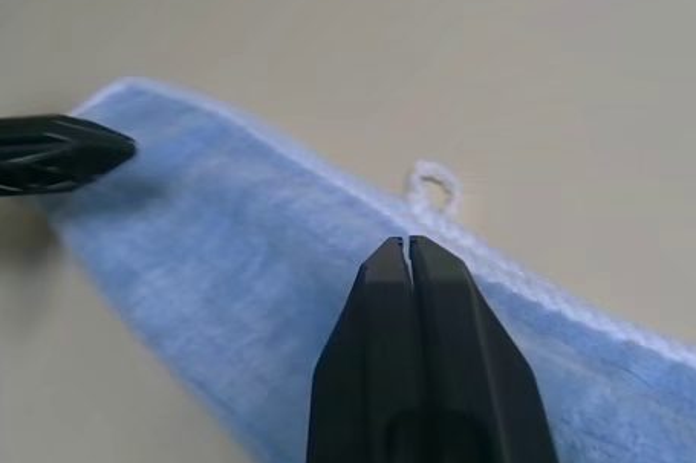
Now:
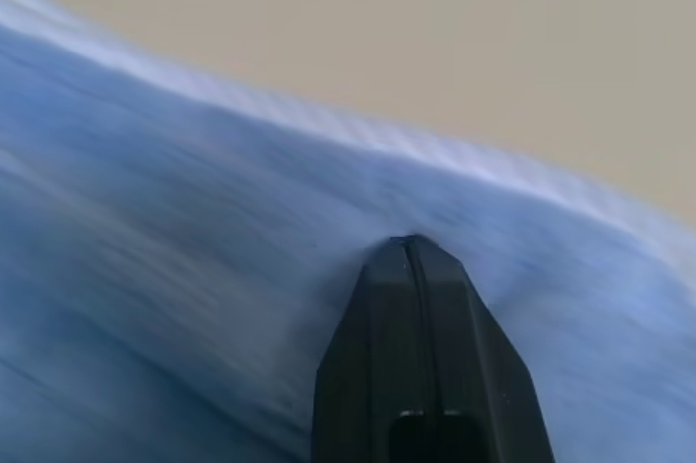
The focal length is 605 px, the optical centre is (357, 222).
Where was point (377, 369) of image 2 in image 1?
on the gripper
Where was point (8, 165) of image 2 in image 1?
hidden
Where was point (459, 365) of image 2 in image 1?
on the gripper
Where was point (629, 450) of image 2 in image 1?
out of view
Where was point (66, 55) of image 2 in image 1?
[533, 315]
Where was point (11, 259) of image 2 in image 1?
hidden
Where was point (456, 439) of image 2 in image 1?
on the gripper
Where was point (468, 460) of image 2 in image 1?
on the gripper
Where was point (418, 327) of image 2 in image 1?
on the gripper
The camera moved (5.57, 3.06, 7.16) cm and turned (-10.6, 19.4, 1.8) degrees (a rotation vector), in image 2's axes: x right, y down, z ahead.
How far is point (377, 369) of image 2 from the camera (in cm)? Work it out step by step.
In image 1: it moves with the camera, so can't triangulate
Depth ≈ 9.1 cm
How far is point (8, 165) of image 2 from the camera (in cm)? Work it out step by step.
In image 1: hidden, so can't triangulate
Depth ≈ 13.6 cm
